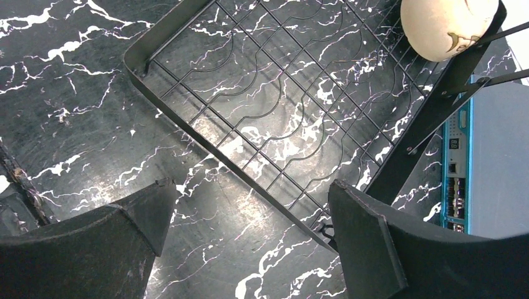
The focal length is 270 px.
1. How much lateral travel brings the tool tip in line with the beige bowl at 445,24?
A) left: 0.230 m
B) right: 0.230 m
B
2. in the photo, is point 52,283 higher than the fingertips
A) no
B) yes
A
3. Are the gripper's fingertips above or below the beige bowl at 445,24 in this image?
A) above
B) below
B
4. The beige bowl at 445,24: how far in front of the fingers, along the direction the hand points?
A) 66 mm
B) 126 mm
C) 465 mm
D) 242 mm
D
